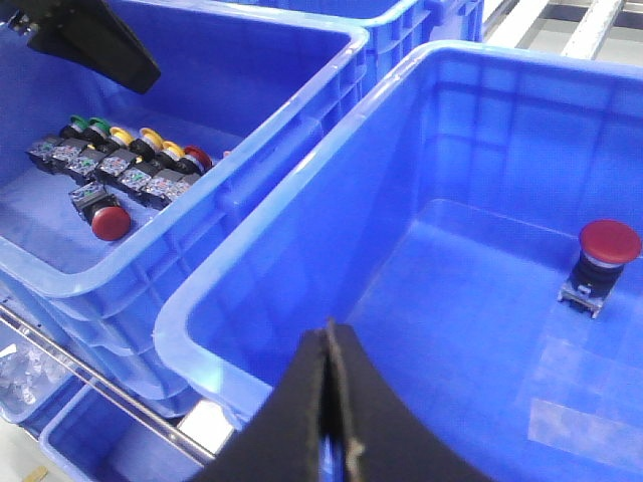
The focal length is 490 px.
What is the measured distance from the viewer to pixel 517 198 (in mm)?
446

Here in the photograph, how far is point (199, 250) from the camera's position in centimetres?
32.2

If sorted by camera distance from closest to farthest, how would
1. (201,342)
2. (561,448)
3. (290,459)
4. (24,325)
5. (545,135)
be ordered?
(290,459) → (201,342) → (561,448) → (545,135) → (24,325)

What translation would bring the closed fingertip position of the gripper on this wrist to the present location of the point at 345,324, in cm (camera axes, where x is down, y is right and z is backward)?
(-0.9, 0.3, -0.2)

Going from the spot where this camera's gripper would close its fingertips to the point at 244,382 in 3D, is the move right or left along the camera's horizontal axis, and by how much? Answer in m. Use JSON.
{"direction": "left", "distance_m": 0.034}

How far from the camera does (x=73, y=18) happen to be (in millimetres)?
304

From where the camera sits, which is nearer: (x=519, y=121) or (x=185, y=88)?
(x=519, y=121)

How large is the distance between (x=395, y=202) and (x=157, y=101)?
401 millimetres

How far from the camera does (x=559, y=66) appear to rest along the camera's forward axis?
1.162 ft

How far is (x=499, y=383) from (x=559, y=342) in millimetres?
59

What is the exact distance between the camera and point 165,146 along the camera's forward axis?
584mm

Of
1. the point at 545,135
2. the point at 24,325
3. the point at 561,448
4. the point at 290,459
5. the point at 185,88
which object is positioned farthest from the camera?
the point at 185,88

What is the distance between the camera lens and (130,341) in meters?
0.308

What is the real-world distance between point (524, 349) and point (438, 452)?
346mm

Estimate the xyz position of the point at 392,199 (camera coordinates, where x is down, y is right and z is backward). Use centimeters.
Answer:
(-2.6, 6.3, -42.0)

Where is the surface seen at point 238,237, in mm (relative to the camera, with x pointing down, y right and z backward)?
(4, -43, -267)

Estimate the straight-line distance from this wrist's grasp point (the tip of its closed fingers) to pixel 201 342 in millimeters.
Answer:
149

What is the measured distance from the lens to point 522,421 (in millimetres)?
342

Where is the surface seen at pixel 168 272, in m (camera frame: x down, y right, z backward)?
(0.027, -0.092, -0.305)

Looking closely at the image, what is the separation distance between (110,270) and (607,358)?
345 millimetres

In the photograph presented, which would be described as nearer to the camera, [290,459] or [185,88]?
[290,459]

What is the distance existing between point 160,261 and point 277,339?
0.294 ft

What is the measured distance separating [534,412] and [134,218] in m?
0.432

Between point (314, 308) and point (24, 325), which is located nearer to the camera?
point (314, 308)

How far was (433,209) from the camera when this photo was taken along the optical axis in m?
0.488

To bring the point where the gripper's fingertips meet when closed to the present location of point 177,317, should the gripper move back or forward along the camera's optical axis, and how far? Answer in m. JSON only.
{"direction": "forward", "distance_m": 0.117}

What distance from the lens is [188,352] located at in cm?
21.9
